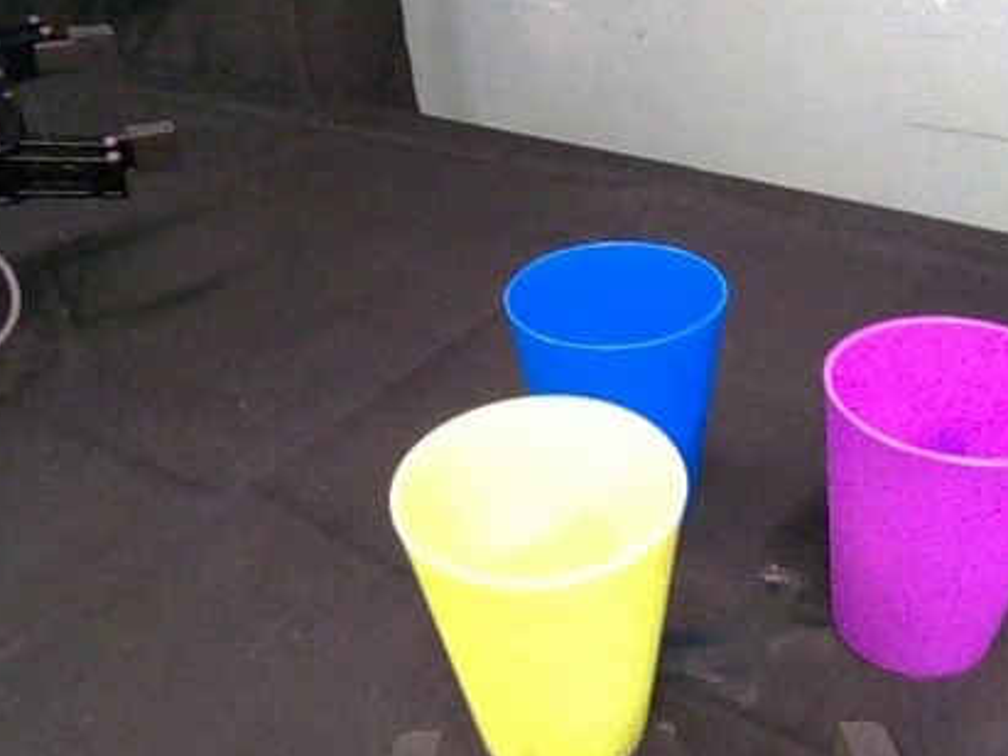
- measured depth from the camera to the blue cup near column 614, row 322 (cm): 31.5
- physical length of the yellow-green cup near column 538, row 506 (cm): 9.1
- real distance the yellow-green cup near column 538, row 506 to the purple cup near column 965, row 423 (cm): 12.1
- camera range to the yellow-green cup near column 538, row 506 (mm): 241
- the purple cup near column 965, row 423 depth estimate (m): 0.266
